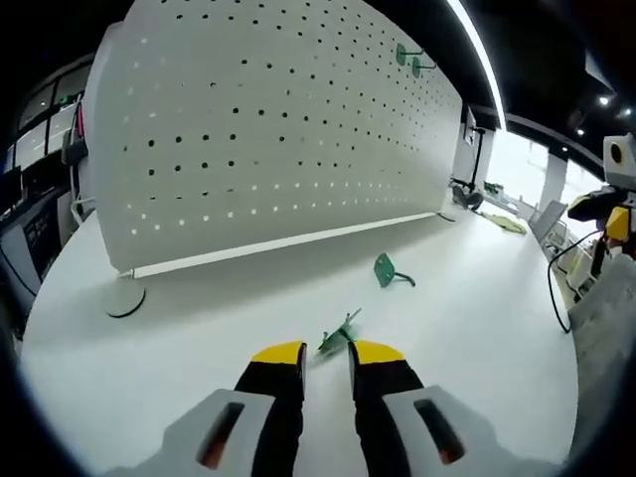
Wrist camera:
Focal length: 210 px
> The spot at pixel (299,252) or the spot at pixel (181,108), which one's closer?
spot at pixel (181,108)
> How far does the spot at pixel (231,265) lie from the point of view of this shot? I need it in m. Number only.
0.203
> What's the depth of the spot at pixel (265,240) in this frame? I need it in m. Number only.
0.238
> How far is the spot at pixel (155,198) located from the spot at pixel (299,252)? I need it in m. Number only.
0.170
